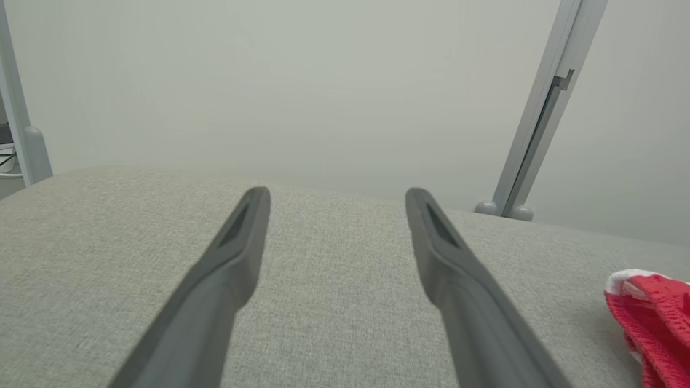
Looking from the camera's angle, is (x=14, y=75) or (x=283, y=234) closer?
(x=283, y=234)

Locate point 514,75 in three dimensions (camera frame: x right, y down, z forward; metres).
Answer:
(0.284, -0.198, 0.579)

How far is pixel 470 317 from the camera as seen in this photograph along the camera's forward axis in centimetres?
6.8

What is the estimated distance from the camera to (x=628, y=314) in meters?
0.234

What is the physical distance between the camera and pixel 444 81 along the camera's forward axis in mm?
599

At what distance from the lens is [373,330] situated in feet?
0.768

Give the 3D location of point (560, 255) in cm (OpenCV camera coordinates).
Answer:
(20.7, 6.0, 34.0)

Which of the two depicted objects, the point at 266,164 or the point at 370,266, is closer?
the point at 370,266

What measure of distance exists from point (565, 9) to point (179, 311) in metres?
0.665

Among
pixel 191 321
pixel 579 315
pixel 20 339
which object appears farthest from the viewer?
pixel 579 315

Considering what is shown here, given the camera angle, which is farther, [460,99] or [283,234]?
[460,99]

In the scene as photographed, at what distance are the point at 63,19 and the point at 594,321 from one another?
0.905 metres

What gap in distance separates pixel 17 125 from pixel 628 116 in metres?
1.236

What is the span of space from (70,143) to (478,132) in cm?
85.3

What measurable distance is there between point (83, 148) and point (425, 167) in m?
0.734

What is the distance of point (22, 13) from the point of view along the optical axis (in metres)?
0.638

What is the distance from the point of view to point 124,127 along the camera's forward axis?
0.727 meters

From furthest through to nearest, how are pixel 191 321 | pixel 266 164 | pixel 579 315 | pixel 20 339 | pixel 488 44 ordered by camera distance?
pixel 266 164 → pixel 488 44 → pixel 579 315 → pixel 20 339 → pixel 191 321

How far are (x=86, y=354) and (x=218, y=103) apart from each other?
550 millimetres

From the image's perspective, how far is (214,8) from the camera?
59.1 cm

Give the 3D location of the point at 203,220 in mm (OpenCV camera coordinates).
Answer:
(-130, 24, 329)

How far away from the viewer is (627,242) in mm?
388

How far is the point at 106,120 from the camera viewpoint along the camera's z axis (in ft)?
2.381
